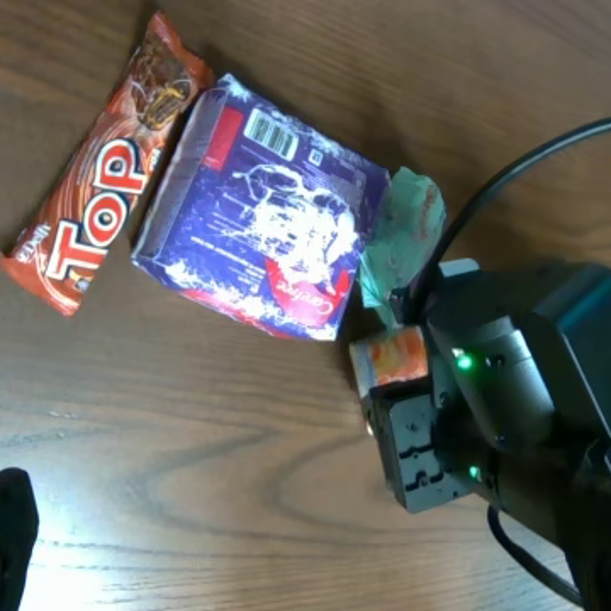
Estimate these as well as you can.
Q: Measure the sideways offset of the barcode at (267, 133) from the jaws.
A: 1.7 cm to the left
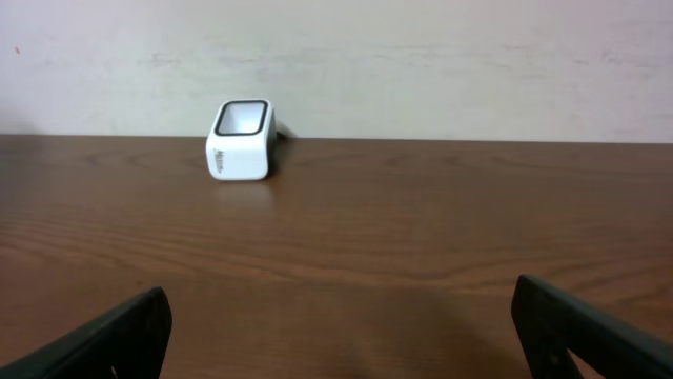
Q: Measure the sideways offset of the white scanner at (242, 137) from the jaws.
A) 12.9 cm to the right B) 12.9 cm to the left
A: B) 12.9 cm to the left
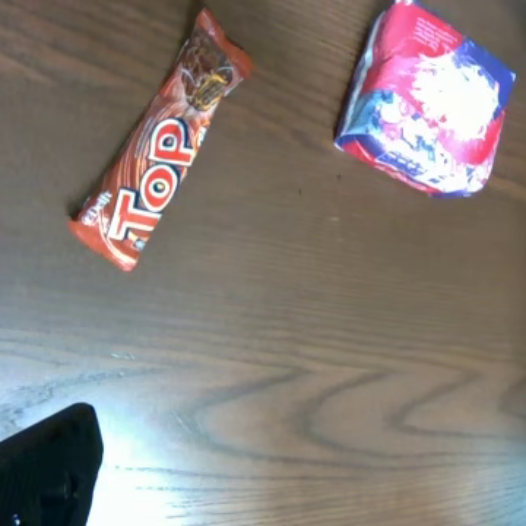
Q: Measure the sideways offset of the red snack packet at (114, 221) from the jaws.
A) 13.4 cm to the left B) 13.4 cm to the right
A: A) 13.4 cm to the left
